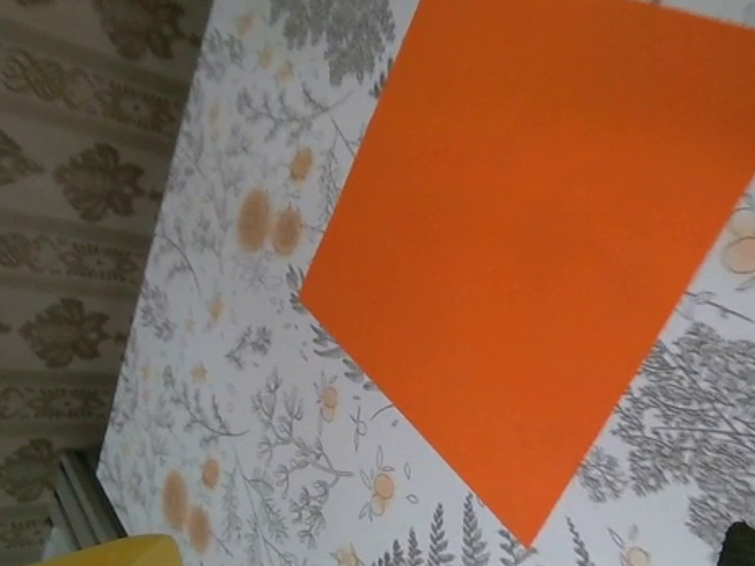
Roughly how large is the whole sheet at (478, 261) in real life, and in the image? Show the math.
Actual size: about 19.0 cm
Edge pixels: (393, 404), (636, 0)
Size in pixels = sqrt((636 - 393)^2 + (404 - 0)^2) = 471 px
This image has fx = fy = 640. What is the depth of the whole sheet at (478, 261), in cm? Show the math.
Distance = focal length * actual size / size in pixels = 640 * 19.0 / 471 = 25.8 cm
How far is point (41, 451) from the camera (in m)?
0.597
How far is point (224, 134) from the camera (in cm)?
43.5
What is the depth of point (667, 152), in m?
0.212
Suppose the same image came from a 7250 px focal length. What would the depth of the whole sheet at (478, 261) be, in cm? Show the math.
Distance = focal length * actual size / size in pixels = 7250 * 19.0 / 471 = 292.5 cm
